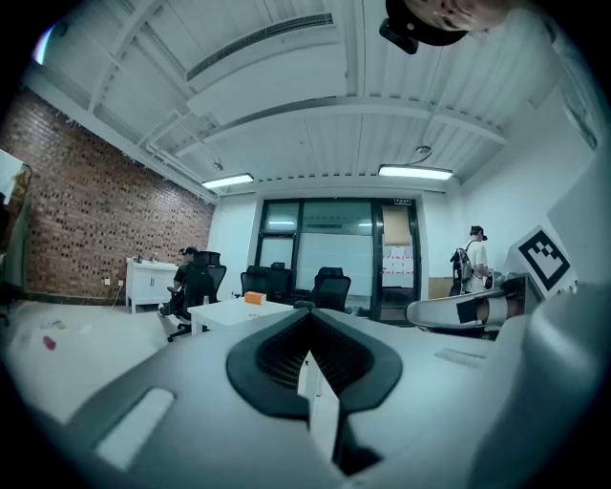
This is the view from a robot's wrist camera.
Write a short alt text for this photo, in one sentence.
Fisheye view of an office with a white table, black chairs and a few people.
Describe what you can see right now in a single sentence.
Through a wide fisheye lens, I see a room with a white ceiling, bright strip lights, dark-framed glass doors, office chairs around a white table, one person seated, another standing on the right, and part of someone's face at the top edge.
From this vantage point, how far off is the spot at pixel (363, 115)?
About 1.37 meters.
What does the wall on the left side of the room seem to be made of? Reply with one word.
Brick
Is the gap between the camera and the spot at pixel (307, 169) smaller than 4.4 meters?
Yes.
Give me the depth of the spot at pixel (343, 182).
About 2.67 meters.
distance from camera to the spot at pixel (429, 246)?
About 2.16 meters.
